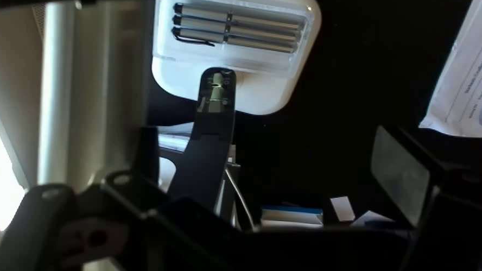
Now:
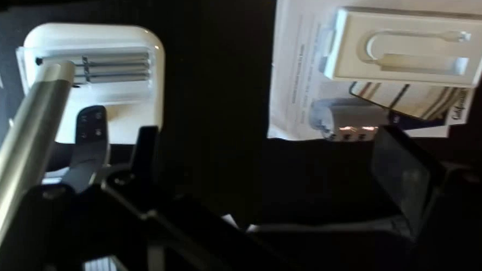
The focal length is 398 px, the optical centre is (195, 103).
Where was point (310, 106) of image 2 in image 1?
out of view
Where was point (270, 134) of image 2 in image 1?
[422, 124]
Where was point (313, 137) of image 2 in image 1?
[479, 135]
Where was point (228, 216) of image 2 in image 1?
[344, 199]
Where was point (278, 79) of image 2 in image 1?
[456, 62]
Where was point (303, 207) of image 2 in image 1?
hidden
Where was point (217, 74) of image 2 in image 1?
[377, 47]
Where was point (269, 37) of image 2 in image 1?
[461, 9]
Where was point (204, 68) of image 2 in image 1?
[362, 39]
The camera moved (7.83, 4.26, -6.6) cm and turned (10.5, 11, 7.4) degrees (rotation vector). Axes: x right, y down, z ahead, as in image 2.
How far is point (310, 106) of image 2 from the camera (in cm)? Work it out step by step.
Same point in image 1: out of view, so can't triangulate
Depth by eye ≈ 57.4 cm
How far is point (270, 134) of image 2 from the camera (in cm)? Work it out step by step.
Same point in image 1: (422, 124)
Lens distortion: small
Corrected for the turn = (422, 124) rotated by (-10.5, -11, -7.4) degrees = (338, 171)
Disparity in x = 338 - 270 = 68 px
Pixels from centre = 338 - 195 = 143 px
Depth = (focal length · move right - pixels from centre · move ahead) / disparity = (398 · 7.83 - 143 · (-6.6)) / 68 = (3116.34 - (-943.8)) / 68 = 4060.14 / 68 = 59.7 cm
